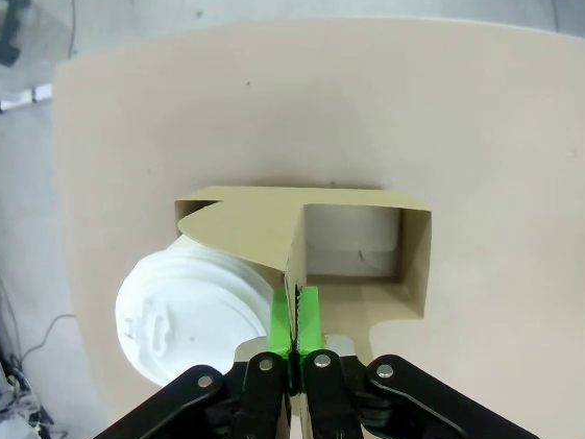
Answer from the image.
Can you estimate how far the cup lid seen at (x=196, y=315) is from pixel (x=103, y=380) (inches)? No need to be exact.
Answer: Roughly 15 inches in a straight line.
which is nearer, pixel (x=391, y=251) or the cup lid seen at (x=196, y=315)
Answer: The cup lid seen at (x=196, y=315) is nearer the lens.
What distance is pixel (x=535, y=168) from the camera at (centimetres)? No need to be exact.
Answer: The depth is 36 centimetres.
